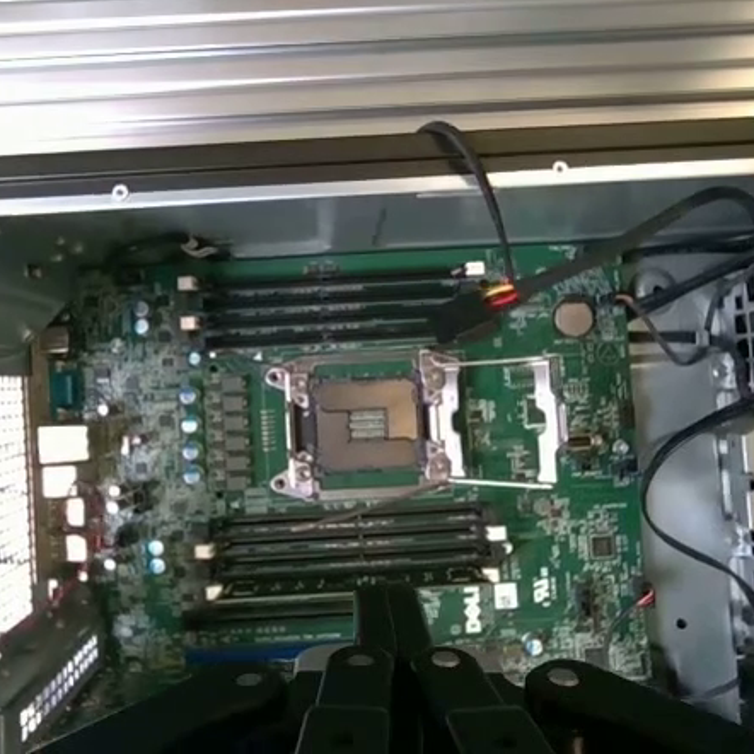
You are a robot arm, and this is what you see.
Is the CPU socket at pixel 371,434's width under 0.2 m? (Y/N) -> Y
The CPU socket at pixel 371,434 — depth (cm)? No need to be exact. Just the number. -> 36
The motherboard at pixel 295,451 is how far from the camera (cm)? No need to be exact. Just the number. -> 35
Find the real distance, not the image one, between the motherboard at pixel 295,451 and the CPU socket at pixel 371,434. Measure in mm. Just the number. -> 41
